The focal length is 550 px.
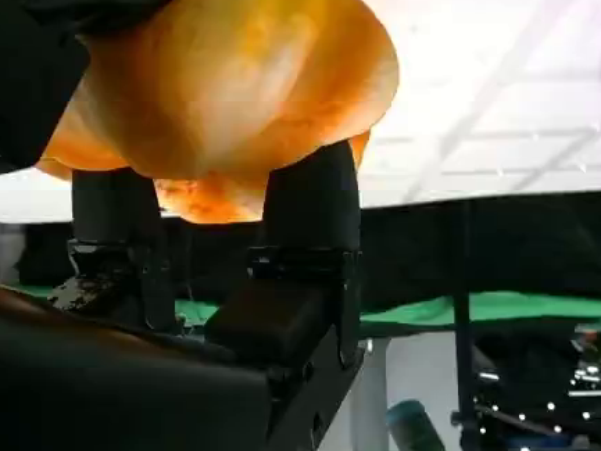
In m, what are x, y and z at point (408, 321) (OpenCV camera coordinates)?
(0.190, 0.170, 0.968)

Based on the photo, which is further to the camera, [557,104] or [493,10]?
[557,104]

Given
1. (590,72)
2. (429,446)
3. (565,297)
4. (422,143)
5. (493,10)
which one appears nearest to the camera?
(493,10)

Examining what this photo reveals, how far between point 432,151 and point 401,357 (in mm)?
1373

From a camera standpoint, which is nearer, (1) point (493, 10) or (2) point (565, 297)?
(1) point (493, 10)

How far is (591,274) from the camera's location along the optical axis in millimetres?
860

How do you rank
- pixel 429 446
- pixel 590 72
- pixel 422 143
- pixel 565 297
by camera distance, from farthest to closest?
pixel 429 446 > pixel 565 297 > pixel 422 143 > pixel 590 72

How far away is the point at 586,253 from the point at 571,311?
0.135 m

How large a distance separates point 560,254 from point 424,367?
33.59 inches

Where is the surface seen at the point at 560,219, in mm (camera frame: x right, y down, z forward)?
(406, -8, 869)

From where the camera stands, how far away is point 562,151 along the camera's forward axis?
380 mm

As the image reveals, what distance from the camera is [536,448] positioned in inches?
183.49

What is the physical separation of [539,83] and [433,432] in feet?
4.314

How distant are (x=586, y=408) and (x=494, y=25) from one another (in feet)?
17.224

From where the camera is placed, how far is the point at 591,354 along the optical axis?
413.2cm

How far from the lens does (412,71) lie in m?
0.248

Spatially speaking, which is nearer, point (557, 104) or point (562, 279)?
point (557, 104)

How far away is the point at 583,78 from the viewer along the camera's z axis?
262mm

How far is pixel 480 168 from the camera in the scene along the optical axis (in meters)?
0.417

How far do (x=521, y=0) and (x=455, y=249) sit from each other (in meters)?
0.708

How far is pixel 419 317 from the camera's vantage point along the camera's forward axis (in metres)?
0.936

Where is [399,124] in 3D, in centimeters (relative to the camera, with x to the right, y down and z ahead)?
(5.6, -5.8, 31.5)

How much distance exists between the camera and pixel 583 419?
4.590 meters
